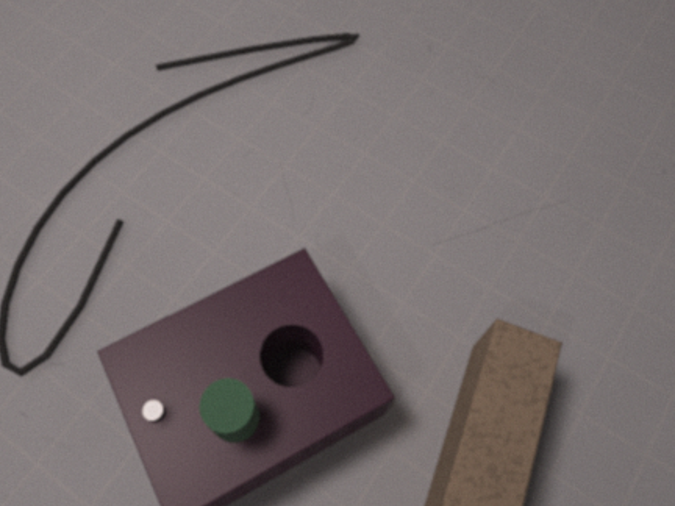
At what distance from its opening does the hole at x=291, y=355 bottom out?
3.7 centimetres
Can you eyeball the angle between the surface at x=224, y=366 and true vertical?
90°
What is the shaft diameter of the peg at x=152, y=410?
0.7 centimetres
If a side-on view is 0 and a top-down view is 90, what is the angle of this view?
65°
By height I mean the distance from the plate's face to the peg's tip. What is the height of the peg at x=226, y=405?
2.5 centimetres
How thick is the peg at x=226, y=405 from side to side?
1.9 centimetres
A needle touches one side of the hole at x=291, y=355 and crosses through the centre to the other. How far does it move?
2.6 centimetres
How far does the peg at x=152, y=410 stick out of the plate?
0.6 centimetres
